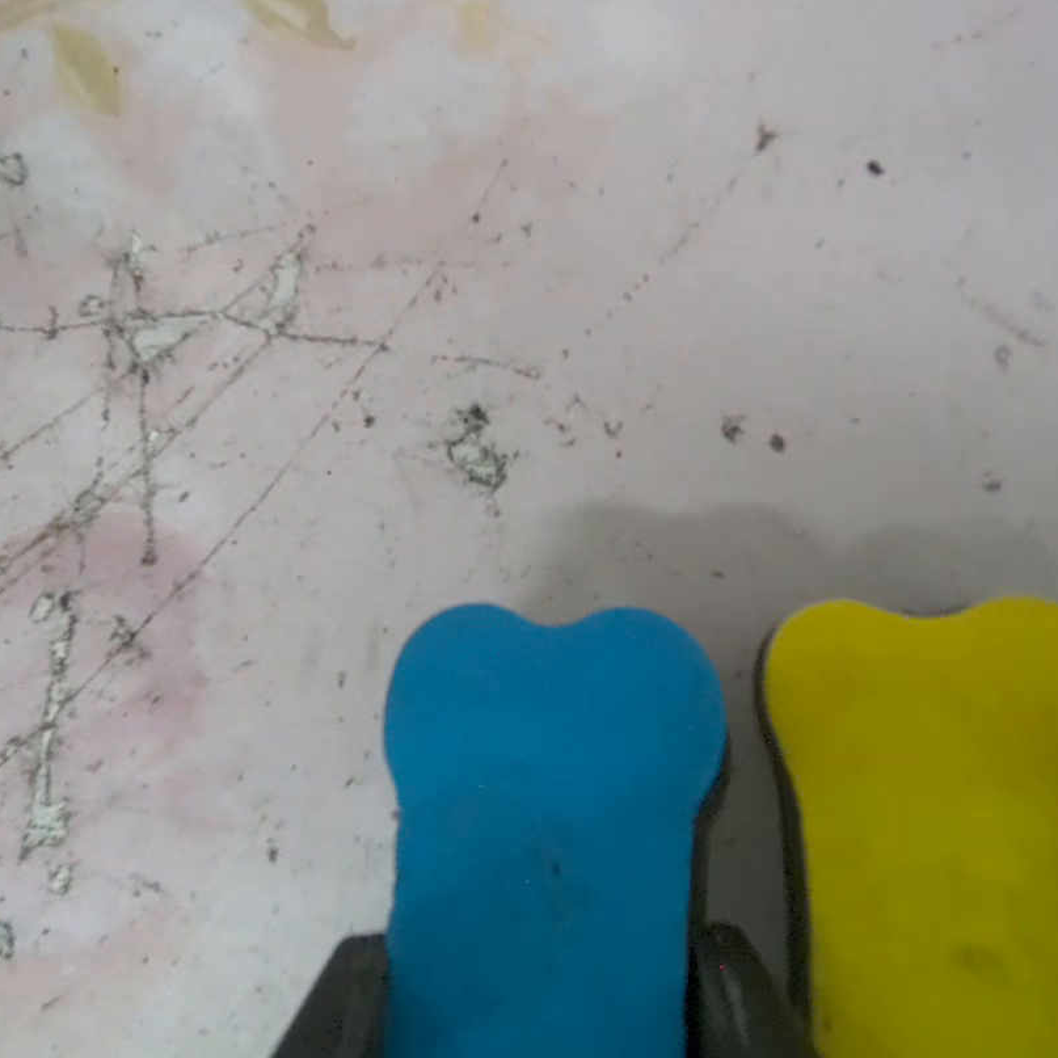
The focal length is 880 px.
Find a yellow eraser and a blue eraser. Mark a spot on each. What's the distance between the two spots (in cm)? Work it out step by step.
Yellow eraser: at (951, 863), depth ≈ 9.2 cm
Blue eraser: at (543, 796), depth ≈ 9.2 cm
Difference across the image ≈ 4.3 cm
Depth difference = 9.2 - 9.2 = 0.0 cm
Total distance = √(difference across the image² + depth difference²) = √(4.3² + 0.0²) = 4.3 cm
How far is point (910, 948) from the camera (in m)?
0.092
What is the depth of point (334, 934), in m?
0.127
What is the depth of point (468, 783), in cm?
9.4
